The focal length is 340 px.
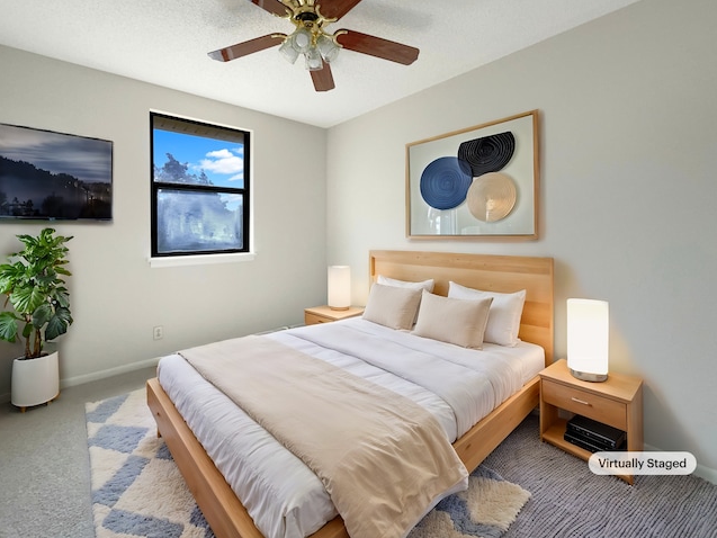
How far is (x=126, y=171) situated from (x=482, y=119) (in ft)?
10.0

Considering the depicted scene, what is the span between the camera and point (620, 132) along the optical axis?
6.82 feet

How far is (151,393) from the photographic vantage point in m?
2.10

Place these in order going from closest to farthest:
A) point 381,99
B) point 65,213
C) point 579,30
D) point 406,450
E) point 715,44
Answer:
1. point 406,450
2. point 715,44
3. point 579,30
4. point 65,213
5. point 381,99

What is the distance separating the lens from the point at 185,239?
3.48 meters

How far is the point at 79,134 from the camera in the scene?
2754 mm

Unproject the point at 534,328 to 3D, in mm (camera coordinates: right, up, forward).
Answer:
(1273, -428, 2487)

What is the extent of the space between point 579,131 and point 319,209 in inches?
113

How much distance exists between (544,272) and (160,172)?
3.45 meters

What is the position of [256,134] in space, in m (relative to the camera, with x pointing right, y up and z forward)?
(-1.12, 1.48, 3.77)

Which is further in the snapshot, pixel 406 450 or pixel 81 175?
pixel 81 175

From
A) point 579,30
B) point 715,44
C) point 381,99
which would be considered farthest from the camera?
point 381,99

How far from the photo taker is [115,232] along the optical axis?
297 cm

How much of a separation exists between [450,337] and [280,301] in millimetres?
2308

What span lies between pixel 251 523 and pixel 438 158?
2.86 meters

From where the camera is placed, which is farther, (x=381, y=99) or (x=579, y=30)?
(x=381, y=99)

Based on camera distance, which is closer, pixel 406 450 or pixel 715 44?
pixel 406 450

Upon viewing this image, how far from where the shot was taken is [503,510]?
1579mm

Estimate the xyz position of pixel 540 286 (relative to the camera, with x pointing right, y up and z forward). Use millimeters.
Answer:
(1295, -124, 2437)

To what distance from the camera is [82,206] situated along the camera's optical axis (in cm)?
278

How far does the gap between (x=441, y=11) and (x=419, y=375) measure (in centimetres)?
217

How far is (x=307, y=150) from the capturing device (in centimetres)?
421

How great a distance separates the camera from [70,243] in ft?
9.07
